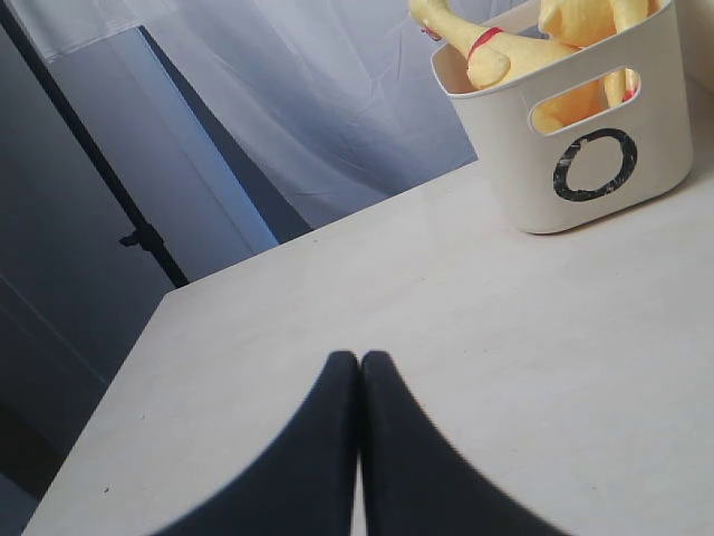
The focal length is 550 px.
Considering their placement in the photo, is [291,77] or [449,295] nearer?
[449,295]

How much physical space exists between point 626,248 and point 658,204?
0.189 ft

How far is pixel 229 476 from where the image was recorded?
1.361 ft

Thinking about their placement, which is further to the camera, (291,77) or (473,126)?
(291,77)

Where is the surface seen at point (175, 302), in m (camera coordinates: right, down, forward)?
(-0.243, 0.080, 0.746)

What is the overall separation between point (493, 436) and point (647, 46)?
0.286 metres

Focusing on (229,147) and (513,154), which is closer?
(513,154)

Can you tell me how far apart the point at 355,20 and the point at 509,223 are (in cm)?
39.8

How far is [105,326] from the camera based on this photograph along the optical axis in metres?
1.267

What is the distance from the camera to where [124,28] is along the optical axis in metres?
0.836

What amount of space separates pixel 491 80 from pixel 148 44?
2.140ft

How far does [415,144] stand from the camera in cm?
86.0

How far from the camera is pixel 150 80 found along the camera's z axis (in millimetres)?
987

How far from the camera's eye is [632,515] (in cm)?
26.4

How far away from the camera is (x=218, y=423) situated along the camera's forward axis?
476 mm

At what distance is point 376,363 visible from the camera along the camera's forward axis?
0.358 feet

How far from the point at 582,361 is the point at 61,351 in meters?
1.223

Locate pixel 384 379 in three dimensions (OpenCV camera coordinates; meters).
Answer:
(0.005, 0.025, 0.101)

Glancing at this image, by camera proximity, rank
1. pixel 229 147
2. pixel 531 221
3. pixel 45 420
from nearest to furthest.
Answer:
pixel 531 221 → pixel 229 147 → pixel 45 420

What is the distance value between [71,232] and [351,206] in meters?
0.599

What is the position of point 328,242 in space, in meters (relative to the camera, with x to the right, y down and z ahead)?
(-0.033, -0.001, 0.680)

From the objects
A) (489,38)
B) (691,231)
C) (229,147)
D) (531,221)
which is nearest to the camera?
(691,231)

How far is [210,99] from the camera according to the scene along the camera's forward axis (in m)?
0.915
